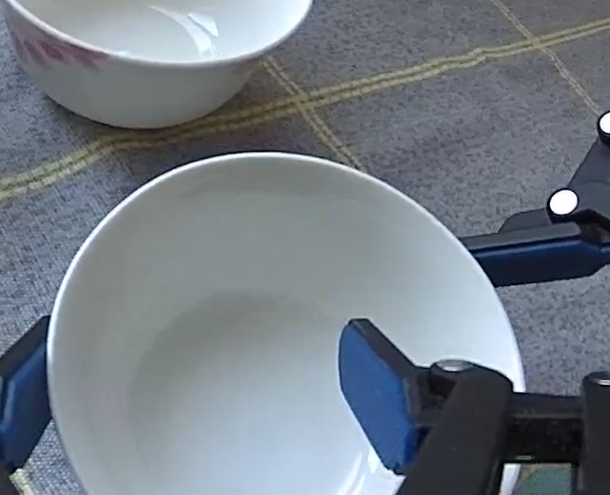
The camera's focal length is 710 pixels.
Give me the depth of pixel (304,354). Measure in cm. roughly 18.3 cm
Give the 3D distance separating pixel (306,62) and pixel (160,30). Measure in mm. roughly 64 mm
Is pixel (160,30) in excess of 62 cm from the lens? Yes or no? no
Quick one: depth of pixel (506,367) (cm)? roughly 16.5 cm
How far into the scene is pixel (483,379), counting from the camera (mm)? roughly 107 mm
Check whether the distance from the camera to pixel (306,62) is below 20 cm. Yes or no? no
